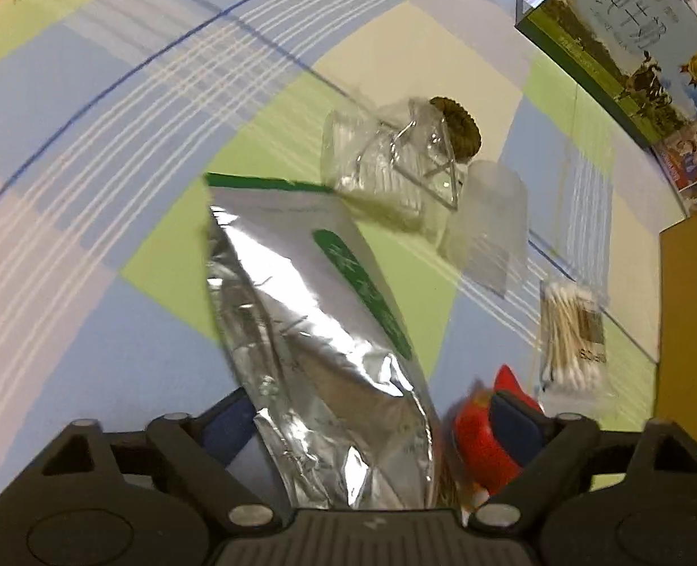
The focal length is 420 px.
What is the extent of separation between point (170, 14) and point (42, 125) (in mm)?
112

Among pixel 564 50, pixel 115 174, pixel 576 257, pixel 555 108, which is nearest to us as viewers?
pixel 115 174

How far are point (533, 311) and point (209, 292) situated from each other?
200mm

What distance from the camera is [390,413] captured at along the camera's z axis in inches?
5.13

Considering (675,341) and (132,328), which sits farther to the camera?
(675,341)

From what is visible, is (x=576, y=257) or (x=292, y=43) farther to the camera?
(x=576, y=257)

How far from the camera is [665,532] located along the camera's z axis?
43 mm

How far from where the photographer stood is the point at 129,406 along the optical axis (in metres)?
0.138

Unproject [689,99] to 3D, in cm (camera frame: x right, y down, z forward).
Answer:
(44.9, -25.1, 38.6)

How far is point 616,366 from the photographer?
0.287m

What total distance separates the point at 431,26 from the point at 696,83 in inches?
14.79

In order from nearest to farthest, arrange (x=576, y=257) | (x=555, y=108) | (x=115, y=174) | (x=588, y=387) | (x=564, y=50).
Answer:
(x=115, y=174) → (x=588, y=387) → (x=576, y=257) → (x=555, y=108) → (x=564, y=50)

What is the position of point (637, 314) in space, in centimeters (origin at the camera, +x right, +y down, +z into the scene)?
(27.0, 2.8, 32.9)

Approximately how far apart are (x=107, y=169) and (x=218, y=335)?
3.62 inches

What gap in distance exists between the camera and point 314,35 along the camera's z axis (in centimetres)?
25.4

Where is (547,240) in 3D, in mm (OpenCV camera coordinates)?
(148, -33, 291)

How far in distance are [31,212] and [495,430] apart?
200mm

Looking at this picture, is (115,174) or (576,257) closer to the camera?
(115,174)

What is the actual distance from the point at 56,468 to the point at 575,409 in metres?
0.271

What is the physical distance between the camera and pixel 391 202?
0.230m

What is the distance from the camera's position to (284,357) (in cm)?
13.7

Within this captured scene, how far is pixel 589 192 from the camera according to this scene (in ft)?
1.157

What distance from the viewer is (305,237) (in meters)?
0.151
